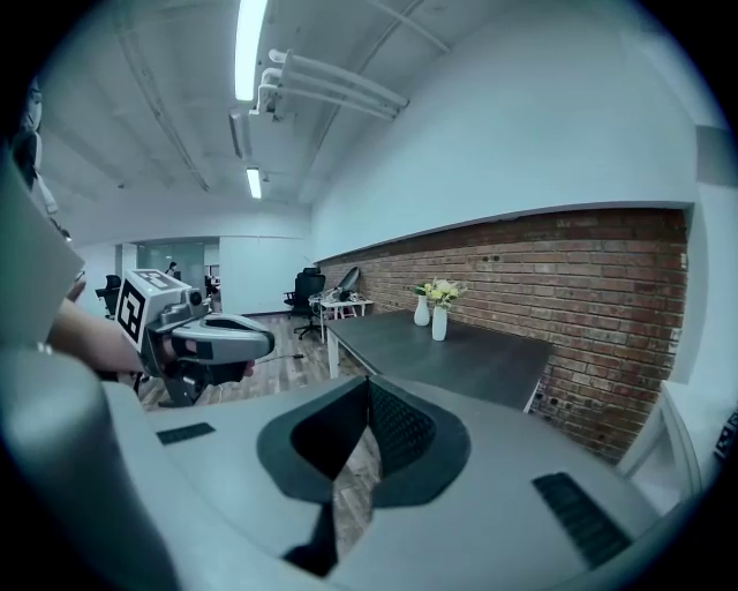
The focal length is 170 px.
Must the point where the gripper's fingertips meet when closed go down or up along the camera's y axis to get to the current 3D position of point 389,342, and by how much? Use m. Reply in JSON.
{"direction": "down", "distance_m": 0.217}

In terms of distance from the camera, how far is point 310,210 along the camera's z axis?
4410 mm

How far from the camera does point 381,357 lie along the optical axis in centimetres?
72.2

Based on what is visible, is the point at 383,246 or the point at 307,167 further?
the point at 307,167

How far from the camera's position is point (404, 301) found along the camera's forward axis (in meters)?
1.695

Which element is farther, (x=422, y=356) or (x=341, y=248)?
(x=341, y=248)

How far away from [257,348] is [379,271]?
1.927 meters

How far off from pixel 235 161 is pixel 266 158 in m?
0.847

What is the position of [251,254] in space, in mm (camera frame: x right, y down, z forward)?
(-2945, -907, 3832)

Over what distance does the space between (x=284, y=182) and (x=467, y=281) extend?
397.9 cm

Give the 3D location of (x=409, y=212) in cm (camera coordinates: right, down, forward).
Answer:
(33.8, -65.0, 136.4)

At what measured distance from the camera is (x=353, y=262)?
8.775 ft

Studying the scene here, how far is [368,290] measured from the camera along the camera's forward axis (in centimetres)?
230.4

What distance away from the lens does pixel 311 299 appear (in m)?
2.174

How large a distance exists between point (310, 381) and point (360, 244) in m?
1.687

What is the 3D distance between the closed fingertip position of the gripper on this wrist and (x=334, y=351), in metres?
1.378

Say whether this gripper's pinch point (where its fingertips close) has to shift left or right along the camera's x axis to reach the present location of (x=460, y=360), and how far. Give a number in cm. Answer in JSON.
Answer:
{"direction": "right", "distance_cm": 38.5}

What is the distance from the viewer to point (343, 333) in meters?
1.033

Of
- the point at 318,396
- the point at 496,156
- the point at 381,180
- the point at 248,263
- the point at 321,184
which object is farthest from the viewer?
the point at 248,263

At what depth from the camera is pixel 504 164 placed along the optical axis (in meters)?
0.675

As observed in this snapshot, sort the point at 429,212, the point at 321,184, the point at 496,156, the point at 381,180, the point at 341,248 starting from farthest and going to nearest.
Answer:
the point at 321,184, the point at 341,248, the point at 381,180, the point at 429,212, the point at 496,156

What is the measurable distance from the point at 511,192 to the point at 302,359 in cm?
256.5

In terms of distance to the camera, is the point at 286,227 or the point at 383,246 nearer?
the point at 383,246

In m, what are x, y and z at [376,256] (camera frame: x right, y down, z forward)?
(0.085, -0.414, 2.094)

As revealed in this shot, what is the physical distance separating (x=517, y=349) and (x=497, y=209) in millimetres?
728

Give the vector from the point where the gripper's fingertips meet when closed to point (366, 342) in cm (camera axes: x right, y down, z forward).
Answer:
(-1.1, 21.7, 78.2)

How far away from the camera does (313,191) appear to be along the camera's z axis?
3663 millimetres
